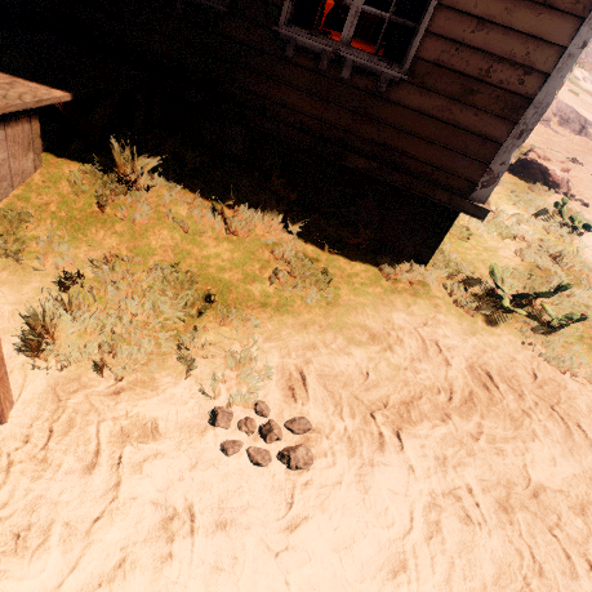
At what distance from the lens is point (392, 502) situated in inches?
108

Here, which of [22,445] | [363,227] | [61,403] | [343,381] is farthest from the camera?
[363,227]

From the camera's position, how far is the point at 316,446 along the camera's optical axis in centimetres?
285

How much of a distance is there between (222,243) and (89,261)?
4.43ft

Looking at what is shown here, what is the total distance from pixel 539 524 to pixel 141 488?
2.73 metres

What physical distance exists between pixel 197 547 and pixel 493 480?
2256 mm

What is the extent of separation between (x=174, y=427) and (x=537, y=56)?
4447 mm

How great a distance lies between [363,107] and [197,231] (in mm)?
2244

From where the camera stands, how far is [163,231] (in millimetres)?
3967

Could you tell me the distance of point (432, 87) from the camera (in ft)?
14.3

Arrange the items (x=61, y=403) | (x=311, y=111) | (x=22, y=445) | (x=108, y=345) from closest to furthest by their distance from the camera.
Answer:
1. (x=22, y=445)
2. (x=61, y=403)
3. (x=108, y=345)
4. (x=311, y=111)

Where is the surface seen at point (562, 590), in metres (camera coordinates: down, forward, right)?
(1.85, 2.66, 1.66)

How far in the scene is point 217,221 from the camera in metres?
4.31

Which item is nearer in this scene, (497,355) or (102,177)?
(102,177)

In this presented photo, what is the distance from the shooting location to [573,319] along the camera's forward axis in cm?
517

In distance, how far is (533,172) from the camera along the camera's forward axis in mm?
10894

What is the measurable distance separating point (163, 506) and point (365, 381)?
1.92m

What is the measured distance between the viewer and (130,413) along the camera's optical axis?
2.56 meters

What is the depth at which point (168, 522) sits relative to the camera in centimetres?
216

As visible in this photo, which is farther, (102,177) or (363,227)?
(363,227)

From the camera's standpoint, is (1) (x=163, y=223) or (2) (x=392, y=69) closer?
(1) (x=163, y=223)

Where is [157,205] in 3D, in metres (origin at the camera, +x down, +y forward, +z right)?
(-0.90, 4.08, -1.40)

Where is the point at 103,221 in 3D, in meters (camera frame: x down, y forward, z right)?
(-0.71, 3.81, -1.84)
